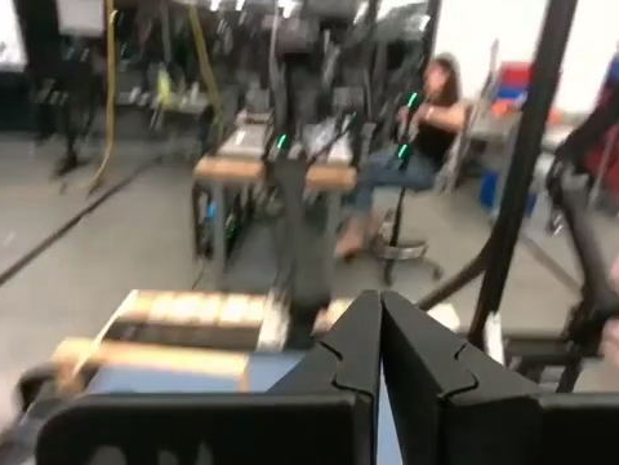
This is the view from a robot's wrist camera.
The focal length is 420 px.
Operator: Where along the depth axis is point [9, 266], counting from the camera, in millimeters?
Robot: 2288 millimeters
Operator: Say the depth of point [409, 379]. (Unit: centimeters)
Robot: 7.5 centimeters
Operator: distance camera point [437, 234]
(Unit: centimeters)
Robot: 303.1 centimeters
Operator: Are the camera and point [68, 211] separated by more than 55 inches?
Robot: yes
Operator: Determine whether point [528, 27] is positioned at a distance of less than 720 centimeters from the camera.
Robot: yes
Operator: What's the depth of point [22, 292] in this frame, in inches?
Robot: 82.3 inches
